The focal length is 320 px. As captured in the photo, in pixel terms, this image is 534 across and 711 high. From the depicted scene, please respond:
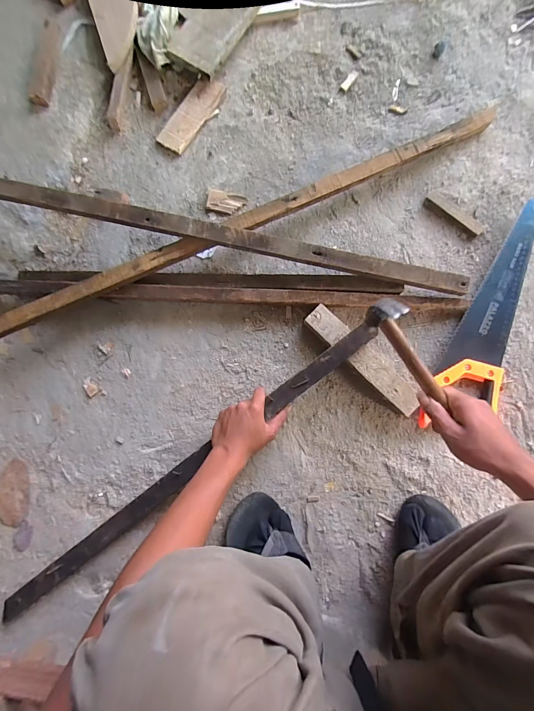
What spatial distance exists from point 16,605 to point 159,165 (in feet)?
2.817

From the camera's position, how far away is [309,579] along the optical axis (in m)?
0.440

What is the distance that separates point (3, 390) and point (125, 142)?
56.6 centimetres

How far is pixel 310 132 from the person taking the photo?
25.93 inches

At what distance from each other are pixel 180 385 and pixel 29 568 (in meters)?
0.416

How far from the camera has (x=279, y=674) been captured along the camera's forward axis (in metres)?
0.179

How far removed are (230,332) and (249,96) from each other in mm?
502

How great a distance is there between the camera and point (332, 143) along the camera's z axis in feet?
2.135

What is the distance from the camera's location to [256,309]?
61.1cm

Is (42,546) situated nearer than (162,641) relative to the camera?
No

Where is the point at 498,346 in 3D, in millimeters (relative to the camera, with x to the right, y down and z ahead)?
(401, -16, 558)

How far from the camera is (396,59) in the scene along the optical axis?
661mm

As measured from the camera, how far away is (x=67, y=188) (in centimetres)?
66.9

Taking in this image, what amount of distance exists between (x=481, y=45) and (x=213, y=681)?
1029 millimetres

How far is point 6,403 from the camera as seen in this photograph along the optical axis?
0.627 metres

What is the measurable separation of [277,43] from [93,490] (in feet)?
3.189

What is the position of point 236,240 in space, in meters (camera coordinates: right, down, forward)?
(-0.053, -0.199, 0.557)

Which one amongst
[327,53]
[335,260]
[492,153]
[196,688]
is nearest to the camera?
[196,688]

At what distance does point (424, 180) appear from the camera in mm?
621

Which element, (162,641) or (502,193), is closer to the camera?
(162,641)

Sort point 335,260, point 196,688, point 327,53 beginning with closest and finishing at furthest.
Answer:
point 196,688, point 335,260, point 327,53

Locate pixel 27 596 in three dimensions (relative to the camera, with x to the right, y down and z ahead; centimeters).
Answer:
(-40.8, 41.1, 55.1)

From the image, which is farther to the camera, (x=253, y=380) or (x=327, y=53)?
(x=327, y=53)
